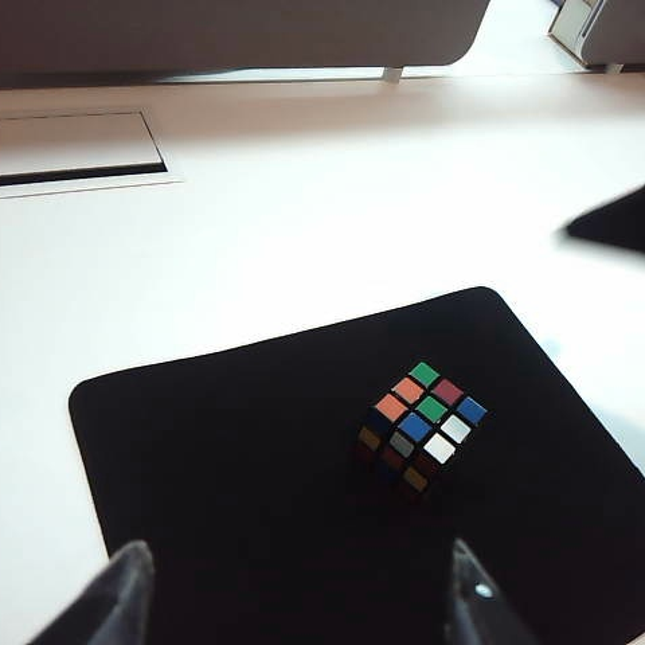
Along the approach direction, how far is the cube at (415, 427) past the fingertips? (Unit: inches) 9.1 inches
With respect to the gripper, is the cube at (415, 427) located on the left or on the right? right
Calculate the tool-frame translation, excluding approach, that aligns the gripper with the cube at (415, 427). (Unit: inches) right 1.7 inches; down 6.2 inches
